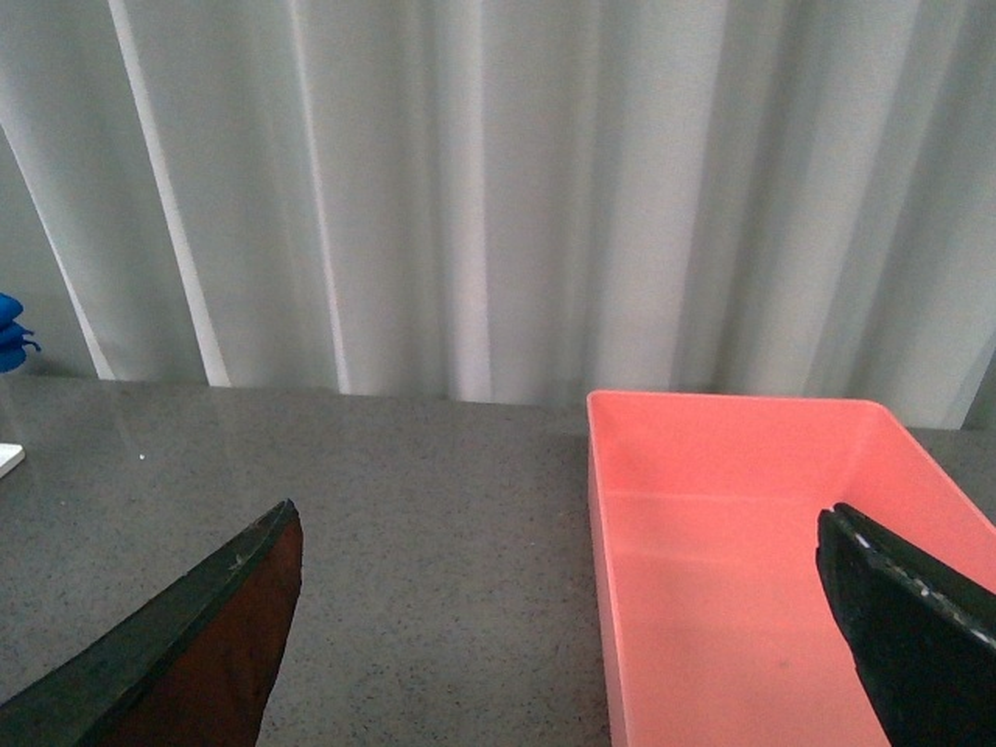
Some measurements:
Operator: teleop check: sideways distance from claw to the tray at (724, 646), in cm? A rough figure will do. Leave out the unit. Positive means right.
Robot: 14
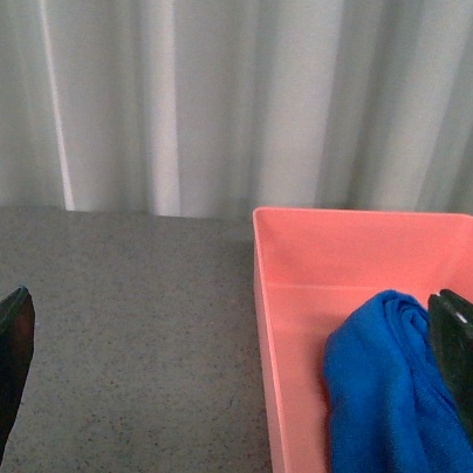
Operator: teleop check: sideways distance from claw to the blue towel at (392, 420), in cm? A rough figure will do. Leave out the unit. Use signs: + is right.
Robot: 14
